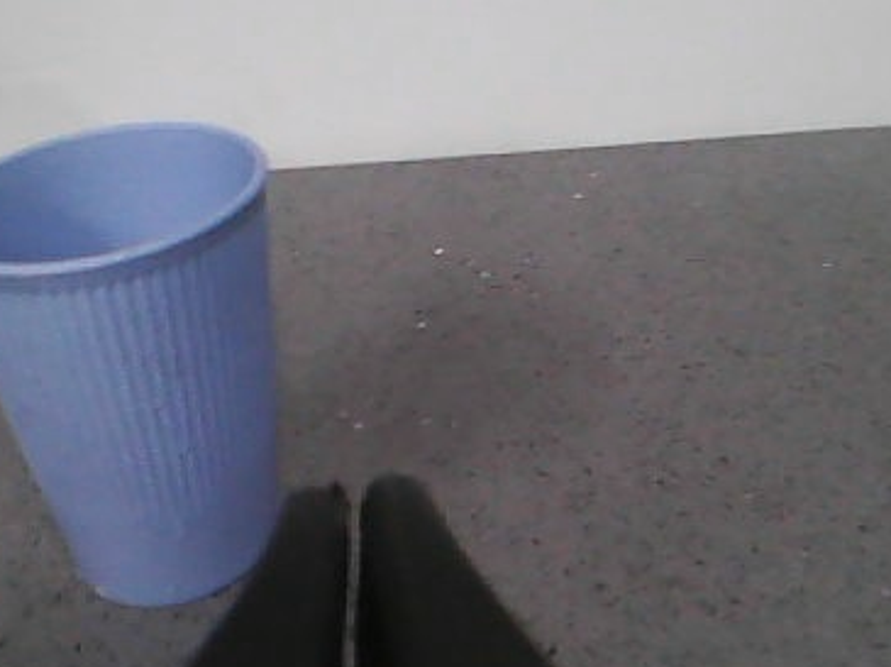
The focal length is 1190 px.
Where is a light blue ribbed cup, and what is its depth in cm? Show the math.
Pixel: (155, 399)
Endpoints: (11, 421), (269, 298)
Size in the image = √((269 - 11)² + (421 - 298)²) = 286 px
Actual size ≈ 6.8 cm
Depth = focal length × actual size / size in the image = 1190 × 6.8 / 286 = 28.3 cm
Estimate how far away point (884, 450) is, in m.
0.33
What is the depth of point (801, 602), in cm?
28.7
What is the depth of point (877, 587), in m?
0.29
